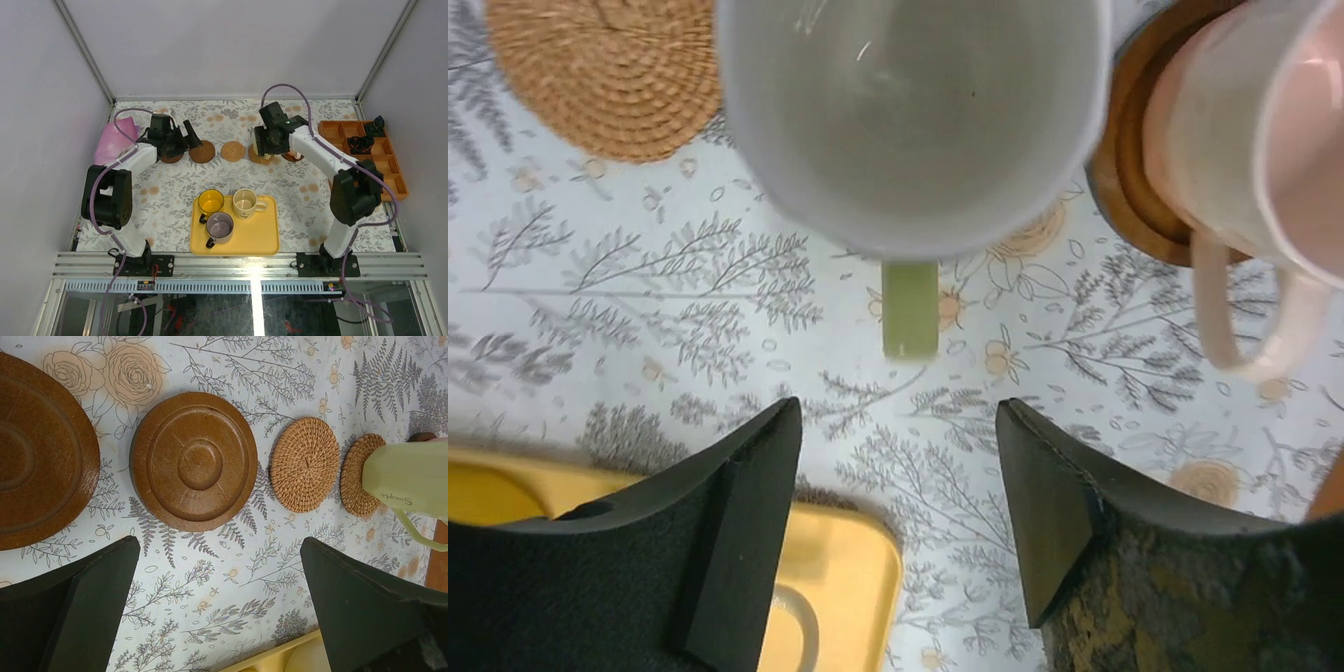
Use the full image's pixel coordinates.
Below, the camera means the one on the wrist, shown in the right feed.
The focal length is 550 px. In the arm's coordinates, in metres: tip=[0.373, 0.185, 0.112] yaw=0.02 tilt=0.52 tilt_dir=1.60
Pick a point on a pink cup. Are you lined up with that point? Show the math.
Pink cup: at (1253, 154)
Going straight down, the gripper lands at: (903, 299)
Error right in the image ~ 0.092 m
Error up in the image ~ 0.065 m
Image right, in the arm's axes = (cos(yaw), sin(yaw)) = (cos(0.02), sin(0.02)) = (1.000, 0.020)
Image up, in the arm's axes = (-sin(yaw), cos(yaw)) = (-0.020, 1.000)
Move = error right * image right + error up * image up = 0.092 * (1.000, 0.020) + 0.065 * (-0.020, 1.000) = (0.091, 0.067) m
New position = tip + move = (0.373, 0.185) + (0.091, 0.067) = (0.464, 0.252) m
Distance to move = sqrt(0.091**2 + 0.067**2) = 0.113 m
Lined up (within 0.02 m)? 0.113 >= 0.02, so no
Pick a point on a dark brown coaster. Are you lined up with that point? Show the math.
Dark brown coaster: at (1136, 182)
Going straight down, the gripper lands at: (903, 299)
Error right in the image ~ 0.096 m
Error up in the image ~ 0.053 m
Image right, in the arm's axes = (cos(yaw), sin(yaw)) = (cos(0.02), sin(0.02)) = (1.000, 0.020)
Image up, in the arm's axes = (-sin(yaw), cos(yaw)) = (-0.020, 1.000)
Move = error right * image right + error up * image up = 0.096 * (1.000, 0.020) + 0.053 * (-0.020, 1.000) = (0.095, 0.055) m
New position = tip + move = (0.373, 0.185) + (0.095, 0.055) = (0.468, 0.240) m
Distance to move = sqrt(0.095**2 + 0.055**2) = 0.110 m
Lined up (within 0.02 m)? 0.110 >= 0.02, so no
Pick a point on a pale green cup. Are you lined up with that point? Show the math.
Pale green cup: at (910, 112)
Going straight down, the gripper lands at: (903, 299)
Error right in the image ~ 0.004 m
Error up in the image ~ 0.080 m
Image right, in the arm's axes = (cos(yaw), sin(yaw)) = (cos(0.02), sin(0.02)) = (1.000, 0.020)
Image up, in the arm's axes = (-sin(yaw), cos(yaw)) = (-0.020, 1.000)
Move = error right * image right + error up * image up = 0.004 * (1.000, 0.020) + 0.080 * (-0.020, 1.000) = (0.002, 0.080) m
New position = tip + move = (0.373, 0.185) + (0.002, 0.080) = (0.375, 0.265) m
Distance to move = sqrt(0.002**2 + 0.080**2) = 0.080 m
Lined up (within 0.02 m)? 0.080 >= 0.02, so no
